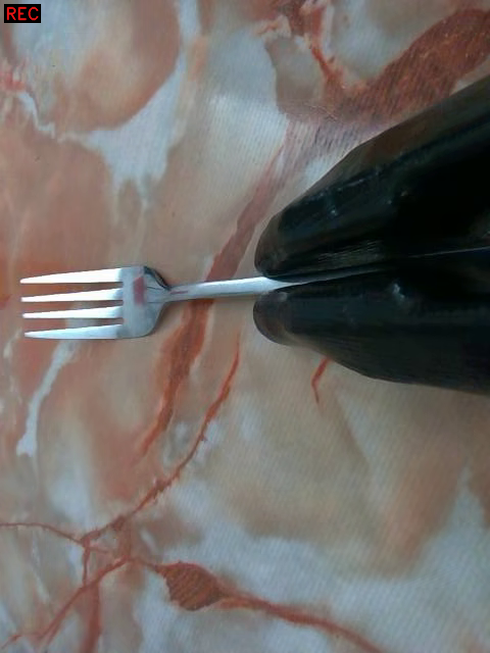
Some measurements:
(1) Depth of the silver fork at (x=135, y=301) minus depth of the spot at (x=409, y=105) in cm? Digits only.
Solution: 4
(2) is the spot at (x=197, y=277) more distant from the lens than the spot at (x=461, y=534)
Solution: Yes
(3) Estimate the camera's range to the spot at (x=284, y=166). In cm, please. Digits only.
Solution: 10
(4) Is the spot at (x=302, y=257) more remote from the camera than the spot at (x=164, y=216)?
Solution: No
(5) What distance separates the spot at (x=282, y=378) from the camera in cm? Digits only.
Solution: 10
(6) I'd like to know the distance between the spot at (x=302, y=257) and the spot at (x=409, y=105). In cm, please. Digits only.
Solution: 4
